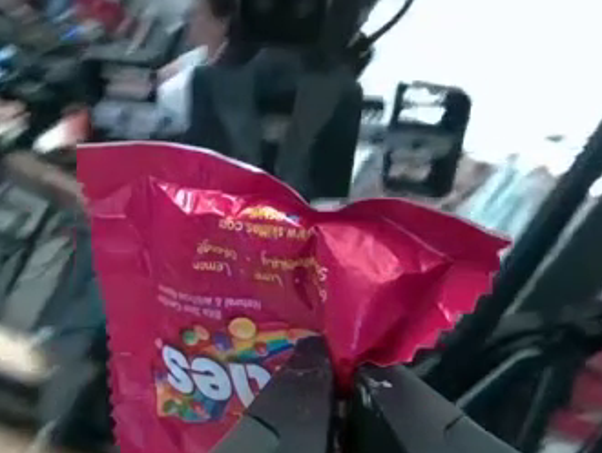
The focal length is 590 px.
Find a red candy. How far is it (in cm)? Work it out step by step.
Position in the image: (238, 271)
Opposite edges: (107, 306), (500, 249)
Apparent size = √((500 - 107)² + (306 - 249)²) = 397 px
Actual size ≈ 8.1 cm
Distance from the camera = focal length · actual size / apparent size = 590 · 8.1 / 397 = 12.0 cm
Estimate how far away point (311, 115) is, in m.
0.254
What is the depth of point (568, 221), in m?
0.709
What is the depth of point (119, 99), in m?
0.280
